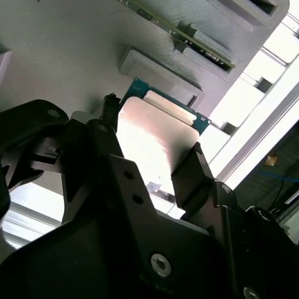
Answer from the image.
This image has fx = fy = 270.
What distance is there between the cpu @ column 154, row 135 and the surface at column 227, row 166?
Approximately 11.3 cm.

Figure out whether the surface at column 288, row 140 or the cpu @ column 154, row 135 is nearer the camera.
The cpu @ column 154, row 135.

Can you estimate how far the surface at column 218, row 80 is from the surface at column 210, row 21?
Approximately 3.9 cm.

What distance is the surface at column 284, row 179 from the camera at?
Approximately 125.3 cm.

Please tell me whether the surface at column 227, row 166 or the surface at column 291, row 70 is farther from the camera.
The surface at column 227, row 166.

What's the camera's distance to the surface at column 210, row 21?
Approximately 17.3 cm.

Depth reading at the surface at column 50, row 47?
Approximately 17.3 cm.

